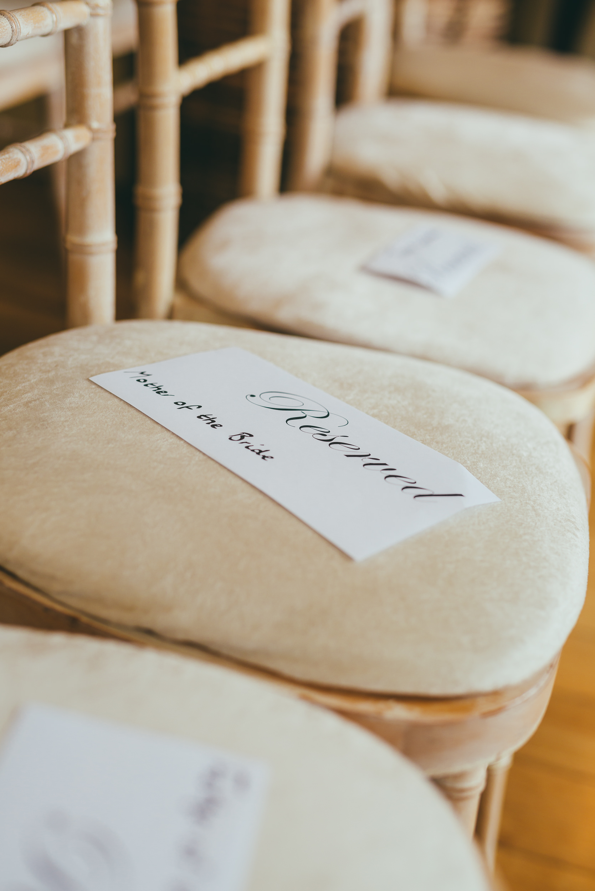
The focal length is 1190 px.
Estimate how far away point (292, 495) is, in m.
0.523
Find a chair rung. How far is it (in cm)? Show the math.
Pixel: (222, 62)
Edge pixels: (178, 82), (270, 41)
Span in the image = sqrt((270 - 178)^2 + (82 - 41)^2) = 101 px
Actual span: about 6.5 cm
Distance = focal length * actual span / span in the image = 1190 * 6.5 / 101 = 76.6 cm
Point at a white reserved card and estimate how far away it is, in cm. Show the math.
Pixel: (301, 447)
Edge pixels: (98, 376), (493, 501)
Span in the image = sqrt((493 - 98)^2 + (501 - 376)^2) = 414 px
Actual span: about 19.3 cm
Distance = focal length * actual span / span in the image = 1190 * 19.3 / 414 = 55.5 cm
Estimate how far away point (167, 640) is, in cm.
49.4
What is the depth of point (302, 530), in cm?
50.9
